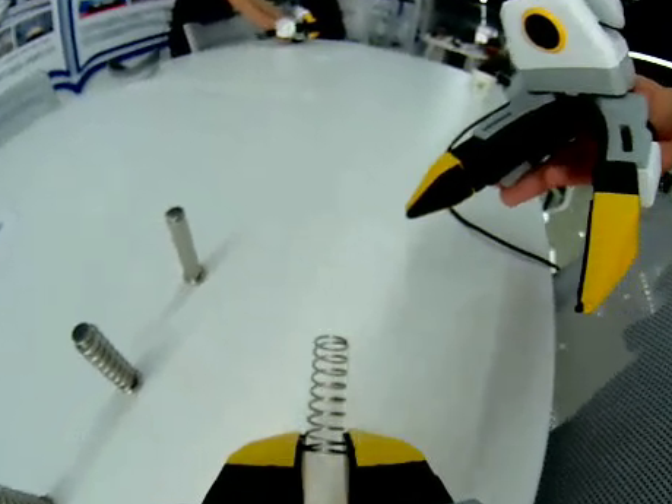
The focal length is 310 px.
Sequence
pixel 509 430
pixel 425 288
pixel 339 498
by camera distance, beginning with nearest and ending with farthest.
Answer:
pixel 339 498, pixel 509 430, pixel 425 288

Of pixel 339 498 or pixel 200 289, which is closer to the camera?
pixel 339 498

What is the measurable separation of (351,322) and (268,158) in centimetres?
21.3

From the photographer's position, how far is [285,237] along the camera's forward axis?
9.29 inches

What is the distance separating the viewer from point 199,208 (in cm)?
25.2

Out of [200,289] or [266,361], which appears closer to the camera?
[266,361]

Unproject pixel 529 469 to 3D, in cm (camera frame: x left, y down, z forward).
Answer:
(-12.1, 12.5, 12.5)

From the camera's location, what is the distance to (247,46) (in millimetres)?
1045

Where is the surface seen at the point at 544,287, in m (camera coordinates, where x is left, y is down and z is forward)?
(-0.190, 0.026, 0.235)

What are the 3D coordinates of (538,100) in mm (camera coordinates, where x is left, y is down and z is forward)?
(-127, -99, 147)

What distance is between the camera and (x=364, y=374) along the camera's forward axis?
16.5 cm

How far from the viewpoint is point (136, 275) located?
7.62 inches

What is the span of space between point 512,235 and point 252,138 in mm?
316

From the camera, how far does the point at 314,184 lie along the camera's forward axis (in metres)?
0.291

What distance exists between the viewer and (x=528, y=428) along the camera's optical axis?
0.475 ft

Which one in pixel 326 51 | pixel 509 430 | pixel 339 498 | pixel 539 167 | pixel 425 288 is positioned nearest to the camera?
pixel 339 498

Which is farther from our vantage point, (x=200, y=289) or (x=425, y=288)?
(x=425, y=288)

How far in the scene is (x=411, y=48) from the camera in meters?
2.504

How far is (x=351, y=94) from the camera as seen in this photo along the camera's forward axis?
1.772ft

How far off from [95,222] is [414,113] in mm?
505

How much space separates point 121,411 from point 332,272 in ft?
0.540

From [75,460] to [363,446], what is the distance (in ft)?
0.536

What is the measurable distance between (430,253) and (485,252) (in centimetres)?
5.9
